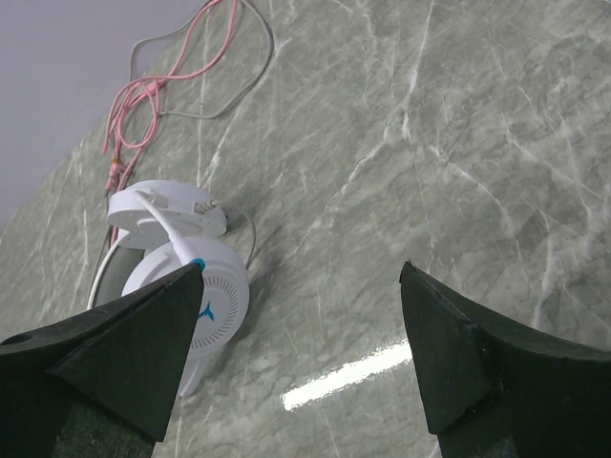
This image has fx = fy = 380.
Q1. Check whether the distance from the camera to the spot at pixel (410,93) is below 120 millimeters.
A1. no

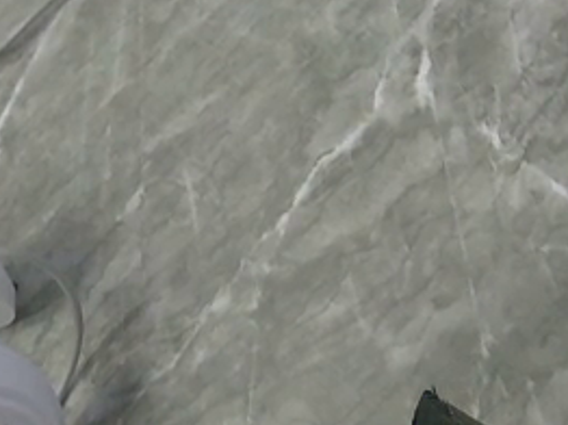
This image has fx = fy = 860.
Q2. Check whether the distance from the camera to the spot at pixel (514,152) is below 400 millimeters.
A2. yes

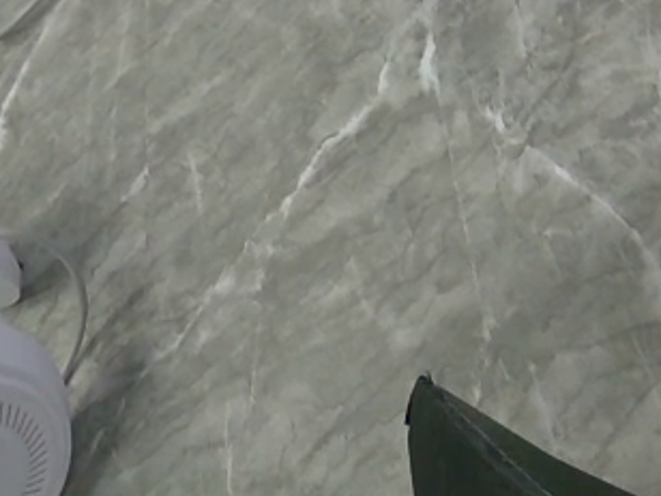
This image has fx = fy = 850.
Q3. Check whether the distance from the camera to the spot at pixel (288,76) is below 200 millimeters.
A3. no

